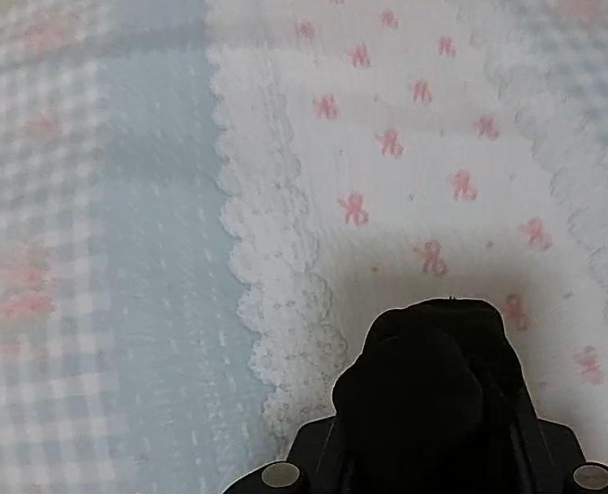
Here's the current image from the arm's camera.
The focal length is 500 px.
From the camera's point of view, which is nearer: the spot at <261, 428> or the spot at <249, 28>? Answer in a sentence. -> Of the spot at <249, 28> and the spot at <261, 428>, the one nearer the lens is the spot at <261, 428>.
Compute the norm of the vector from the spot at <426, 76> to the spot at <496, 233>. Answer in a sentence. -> The 3D distance between the spot at <426, 76> and the spot at <496, 233> comes to 102 mm.
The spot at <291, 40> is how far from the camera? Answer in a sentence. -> The distance from the camera to the spot at <291, 40> is 283 mm.
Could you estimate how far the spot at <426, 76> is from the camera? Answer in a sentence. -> Measured from the camera, the spot at <426, 76> is 259 mm away.
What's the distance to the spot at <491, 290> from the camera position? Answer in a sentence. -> From where the picture was taken, the spot at <491, 290> is about 199 mm away.
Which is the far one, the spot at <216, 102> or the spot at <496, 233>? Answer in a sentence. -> In terms of distance to the camera, between the spot at <216, 102> and the spot at <496, 233> the larger belongs to the spot at <216, 102>.
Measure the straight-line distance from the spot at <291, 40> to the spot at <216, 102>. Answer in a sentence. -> The estimated distance from the spot at <216, 102> to the spot at <291, 40> is 60 mm.
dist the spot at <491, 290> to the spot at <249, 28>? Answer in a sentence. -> In the real scene, the spot at <491, 290> and the spot at <249, 28> are separated by 215 mm, point to point.
